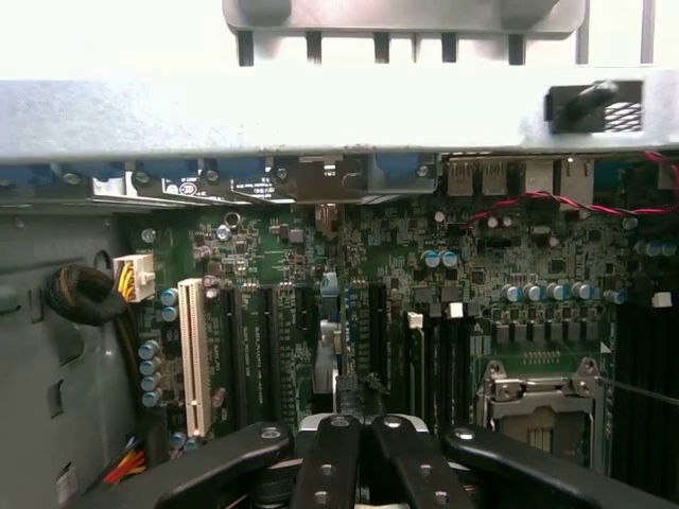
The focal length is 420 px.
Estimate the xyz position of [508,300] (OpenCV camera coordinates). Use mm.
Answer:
(97, 23, 237)

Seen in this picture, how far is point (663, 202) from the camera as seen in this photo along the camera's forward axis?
9.24 inches

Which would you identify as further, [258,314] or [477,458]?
[258,314]

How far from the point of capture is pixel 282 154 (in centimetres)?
8.2

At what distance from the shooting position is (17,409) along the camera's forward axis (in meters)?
0.156

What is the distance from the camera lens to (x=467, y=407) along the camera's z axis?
24.0 cm

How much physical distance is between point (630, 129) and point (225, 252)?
19.4 centimetres

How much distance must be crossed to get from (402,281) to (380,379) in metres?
0.057

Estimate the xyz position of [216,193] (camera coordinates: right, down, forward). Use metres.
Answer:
(-0.037, -0.020, 0.126)

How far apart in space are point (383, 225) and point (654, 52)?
195mm

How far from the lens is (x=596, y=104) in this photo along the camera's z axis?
0.075m

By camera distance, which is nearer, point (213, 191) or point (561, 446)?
point (213, 191)

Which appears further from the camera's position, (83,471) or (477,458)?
(83,471)

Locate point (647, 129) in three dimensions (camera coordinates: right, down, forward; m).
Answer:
(0.062, -0.026, 0.083)

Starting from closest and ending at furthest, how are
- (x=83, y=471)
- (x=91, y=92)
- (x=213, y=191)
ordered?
(x=91, y=92) → (x=213, y=191) → (x=83, y=471)

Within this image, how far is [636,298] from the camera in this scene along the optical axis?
23.3cm

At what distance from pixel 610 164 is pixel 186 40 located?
0.247m

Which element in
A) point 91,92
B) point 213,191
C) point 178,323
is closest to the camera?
point 91,92

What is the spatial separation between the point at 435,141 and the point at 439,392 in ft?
0.626

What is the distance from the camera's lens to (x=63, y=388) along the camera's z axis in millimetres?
182

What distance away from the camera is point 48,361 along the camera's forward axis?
6.81 inches

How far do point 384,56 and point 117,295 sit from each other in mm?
195

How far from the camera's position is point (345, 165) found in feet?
0.396
